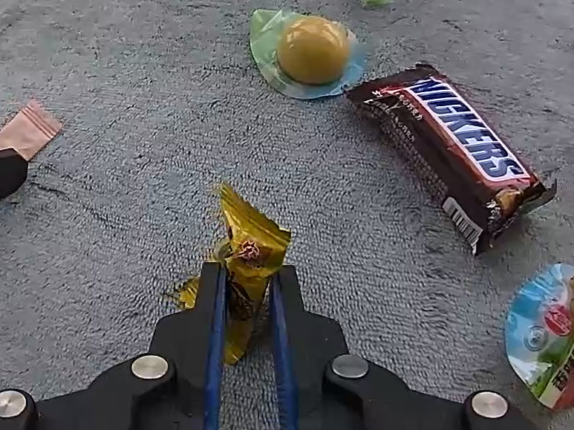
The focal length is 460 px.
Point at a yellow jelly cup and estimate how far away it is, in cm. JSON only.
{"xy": [312, 49], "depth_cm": 16.4}
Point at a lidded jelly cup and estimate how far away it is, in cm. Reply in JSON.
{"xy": [559, 336], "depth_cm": 9.5}
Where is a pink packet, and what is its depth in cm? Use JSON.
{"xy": [30, 128], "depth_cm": 17.4}
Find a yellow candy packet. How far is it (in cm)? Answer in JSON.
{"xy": [251, 247], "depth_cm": 11.4}
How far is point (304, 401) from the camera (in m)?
0.072
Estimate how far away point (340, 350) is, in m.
0.086
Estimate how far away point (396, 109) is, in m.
0.147
